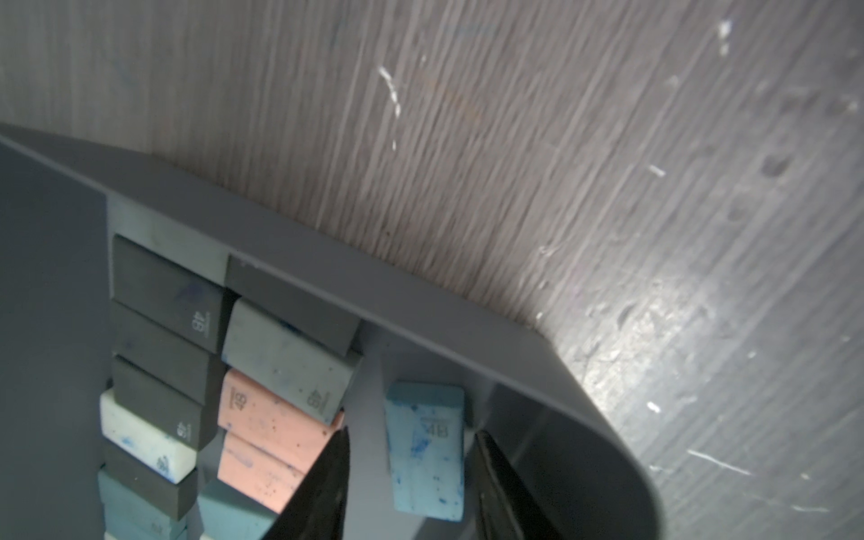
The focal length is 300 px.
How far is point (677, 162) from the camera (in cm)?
7.2
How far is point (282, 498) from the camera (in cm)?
12.1
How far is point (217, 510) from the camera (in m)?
0.131
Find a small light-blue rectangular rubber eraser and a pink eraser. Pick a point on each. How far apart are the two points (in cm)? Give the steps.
Small light-blue rectangular rubber eraser: pixel (424, 409), depth ≈ 9.5 cm
Pink eraser: pixel (256, 415), depth ≈ 11.2 cm
Gap in the image plane ≈ 6.2 cm
Depth gap = 11.2 - 9.5 = 1.7 cm
Straight-line distance = sqrt(gap in the image plane^2 + depth gap^2) = sqrt(6.2^2 + 1.7^2) = 6.4 cm
